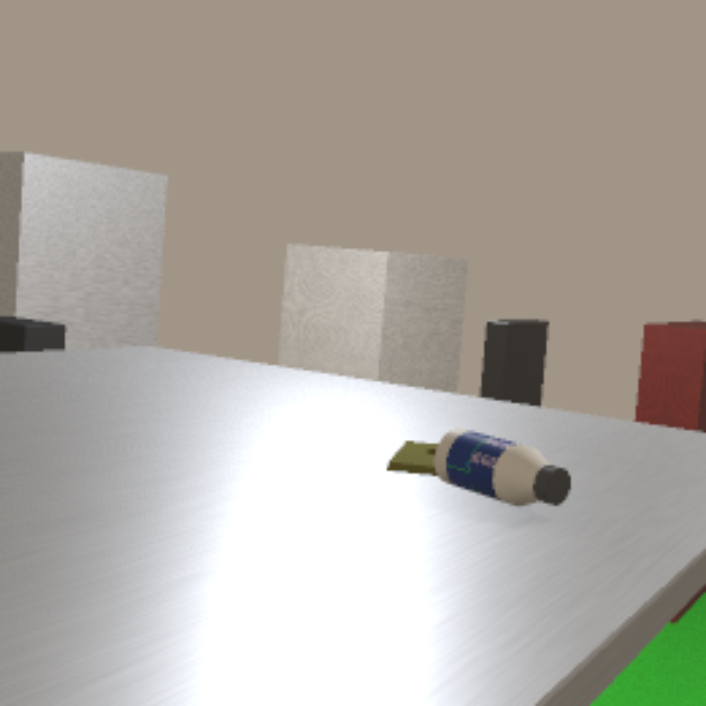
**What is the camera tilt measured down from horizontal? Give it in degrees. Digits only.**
6

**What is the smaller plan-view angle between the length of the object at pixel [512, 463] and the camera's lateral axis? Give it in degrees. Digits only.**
53

